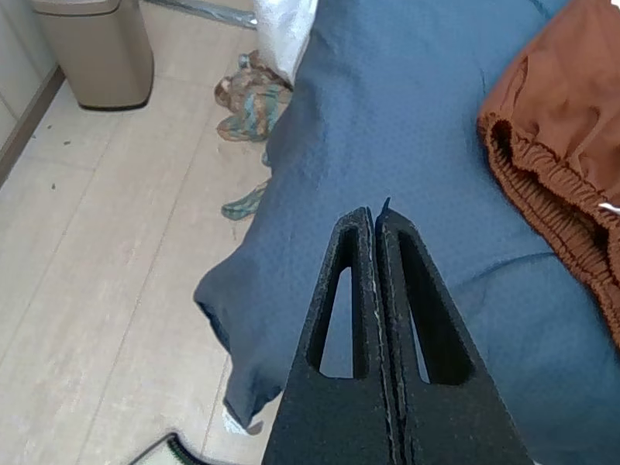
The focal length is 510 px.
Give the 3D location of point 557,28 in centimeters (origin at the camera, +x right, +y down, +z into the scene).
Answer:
(26.1, -21.6, 52.4)

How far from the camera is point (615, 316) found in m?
0.395

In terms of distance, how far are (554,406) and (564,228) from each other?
154mm

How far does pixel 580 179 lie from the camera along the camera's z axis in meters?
0.421

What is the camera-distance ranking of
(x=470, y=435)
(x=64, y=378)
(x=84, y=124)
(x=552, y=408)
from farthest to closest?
1. (x=84, y=124)
2. (x=64, y=378)
3. (x=552, y=408)
4. (x=470, y=435)

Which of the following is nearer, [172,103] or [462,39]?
[462,39]

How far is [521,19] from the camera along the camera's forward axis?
556mm

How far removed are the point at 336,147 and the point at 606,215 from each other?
0.238m

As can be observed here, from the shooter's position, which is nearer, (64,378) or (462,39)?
(462,39)

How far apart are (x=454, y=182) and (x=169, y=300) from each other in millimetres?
705

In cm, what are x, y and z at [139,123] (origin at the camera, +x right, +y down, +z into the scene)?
(-39.3, -24.9, 116.8)

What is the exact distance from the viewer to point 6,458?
0.860 metres

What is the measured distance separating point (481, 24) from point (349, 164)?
242 millimetres

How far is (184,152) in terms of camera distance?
114.6 cm

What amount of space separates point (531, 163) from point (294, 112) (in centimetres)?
24.8

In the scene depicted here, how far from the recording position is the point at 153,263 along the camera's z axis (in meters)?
1.025

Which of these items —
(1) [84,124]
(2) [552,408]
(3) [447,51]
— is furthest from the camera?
(1) [84,124]

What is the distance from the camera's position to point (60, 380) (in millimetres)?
916

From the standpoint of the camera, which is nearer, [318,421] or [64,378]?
[318,421]

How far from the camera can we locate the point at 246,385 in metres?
0.493

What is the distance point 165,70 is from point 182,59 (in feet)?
0.173

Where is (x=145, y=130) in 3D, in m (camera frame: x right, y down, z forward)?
(-0.379, -0.232, 1.161)

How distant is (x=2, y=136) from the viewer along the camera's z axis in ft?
3.493
